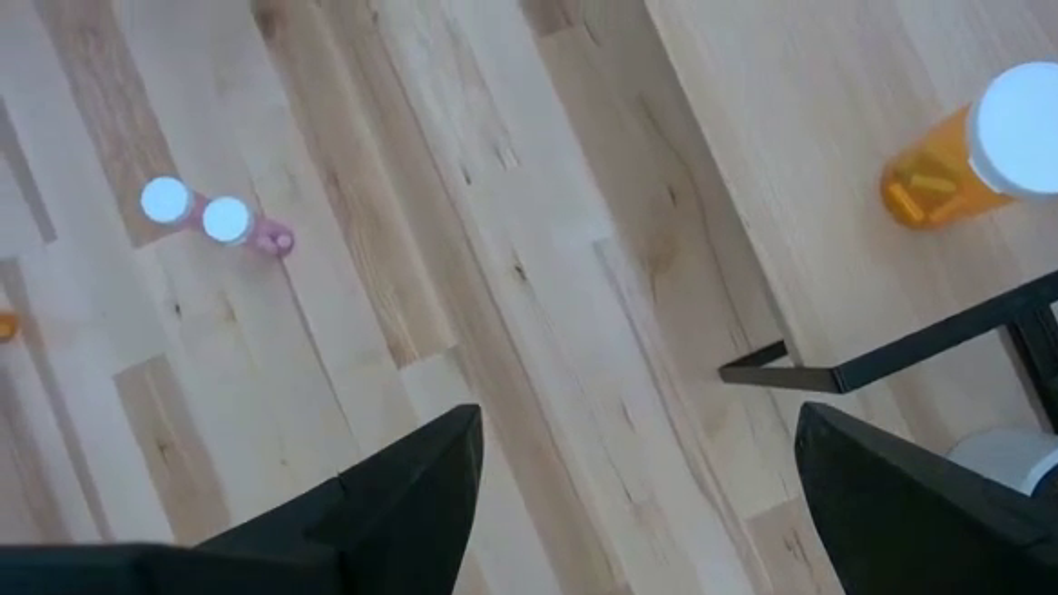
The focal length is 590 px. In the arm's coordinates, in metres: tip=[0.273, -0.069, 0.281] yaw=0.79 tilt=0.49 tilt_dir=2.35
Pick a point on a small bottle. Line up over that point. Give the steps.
Small bottle: at (1013, 147)
Where the gripper would land: (599, 410)
Offset right in the image ≈ 0.133 m
Offset up in the image ≈ 0.090 m
Image right, in the arm's axes = (cos(yaw), sin(yaw)) = (cos(0.79), sin(0.79)) = (0.704, 0.710)
Image up, in the arm's axes = (-sin(yaw), cos(yaw)) = (-0.710, 0.704)
Move = offset right · image right + offset up · image up = 0.133 · (0.704, 0.710) + 0.090 · (-0.710, 0.704) = (0.030, 0.158) m
Goal = tip + move = (0.273, -0.069) + (0.030, 0.158) = (0.303, 0.089) m
Distance to move = √(0.030² + 0.158²) = 0.161 m
Lined up before moving (within 0.02 m)? 0.161 ≥ 0.02, so no
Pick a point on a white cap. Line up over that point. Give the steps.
White cap: at (1038, 118)
Where the gripper would land: (599, 410)
Offset right in the image ≈ 0.142 m
Offset up in the image ≈ 0.100 m
Image right, in the arm's axes = (cos(yaw), sin(yaw)) = (cos(0.79), sin(0.79)) = (0.704, 0.710)
Image up, in the arm's axes = (-sin(yaw), cos(yaw)) = (-0.710, 0.704)
Move = offset right · image right + offset up · image up = 0.142 · (0.704, 0.710) + 0.100 · (-0.710, 0.704) = (0.029, 0.171) m
Goal = tip + move = (0.273, -0.069) + (0.029, 0.171) = (0.302, 0.102) m
Distance to move = √(0.029² + 0.171²) = 0.173 m
Lined up before moving (within 0.02 m)? 0.173 ≥ 0.02, so no
